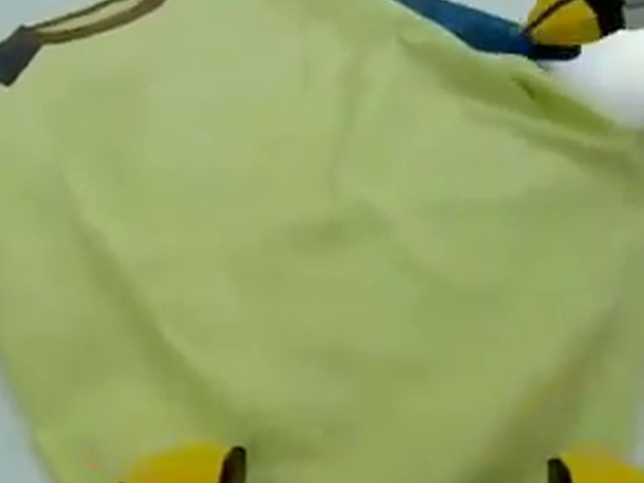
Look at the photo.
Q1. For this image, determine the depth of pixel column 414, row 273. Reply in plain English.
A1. 177 mm or so.

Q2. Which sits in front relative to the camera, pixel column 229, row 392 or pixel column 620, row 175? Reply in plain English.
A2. Pixel column 229, row 392 is nearer the lens.

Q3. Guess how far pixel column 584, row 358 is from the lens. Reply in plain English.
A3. Depth: 156 mm.

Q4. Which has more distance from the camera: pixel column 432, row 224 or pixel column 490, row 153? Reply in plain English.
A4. The more distant is pixel column 490, row 153.

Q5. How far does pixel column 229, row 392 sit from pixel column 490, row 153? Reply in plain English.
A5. Roughly 172 mm.

